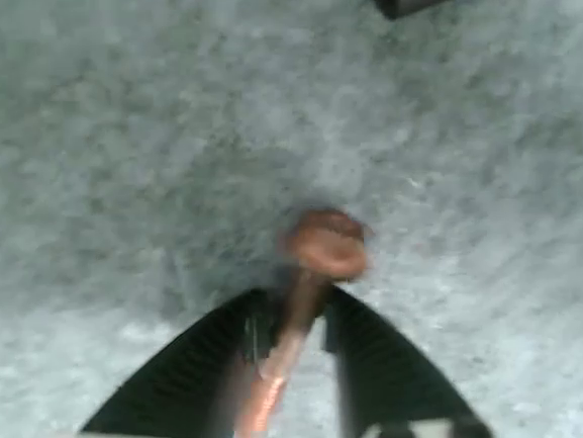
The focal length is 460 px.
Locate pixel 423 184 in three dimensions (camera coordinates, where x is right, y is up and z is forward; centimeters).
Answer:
(3.3, 0.9, 11.3)

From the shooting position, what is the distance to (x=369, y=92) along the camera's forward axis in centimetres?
10.0

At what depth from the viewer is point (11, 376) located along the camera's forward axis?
117 millimetres

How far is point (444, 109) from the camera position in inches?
4.15

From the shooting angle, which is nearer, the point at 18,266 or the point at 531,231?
the point at 18,266

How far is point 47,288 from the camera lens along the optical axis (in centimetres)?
10.8

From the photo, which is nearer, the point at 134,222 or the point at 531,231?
the point at 134,222

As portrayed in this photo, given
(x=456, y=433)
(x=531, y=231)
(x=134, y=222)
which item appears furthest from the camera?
(x=531, y=231)

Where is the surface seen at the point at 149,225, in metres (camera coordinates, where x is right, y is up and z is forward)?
(-0.033, -0.001, 0.105)

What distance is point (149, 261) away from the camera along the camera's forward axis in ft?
0.36

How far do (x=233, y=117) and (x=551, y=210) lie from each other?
0.292ft

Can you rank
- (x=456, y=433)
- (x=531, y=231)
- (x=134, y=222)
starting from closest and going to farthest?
1. (x=456, y=433)
2. (x=134, y=222)
3. (x=531, y=231)

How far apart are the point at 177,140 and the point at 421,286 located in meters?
0.08

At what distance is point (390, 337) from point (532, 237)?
54 mm

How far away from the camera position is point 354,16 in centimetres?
9.3

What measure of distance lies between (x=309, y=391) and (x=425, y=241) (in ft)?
0.19

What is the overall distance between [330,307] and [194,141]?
5.2 centimetres

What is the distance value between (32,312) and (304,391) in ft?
0.25

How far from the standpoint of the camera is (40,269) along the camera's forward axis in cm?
10.5

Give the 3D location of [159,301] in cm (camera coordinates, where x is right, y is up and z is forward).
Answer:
(-3.3, -2.1, 11.4)

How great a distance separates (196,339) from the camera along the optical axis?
10.4 cm

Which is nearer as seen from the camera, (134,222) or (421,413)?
(421,413)

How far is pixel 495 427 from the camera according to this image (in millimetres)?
157
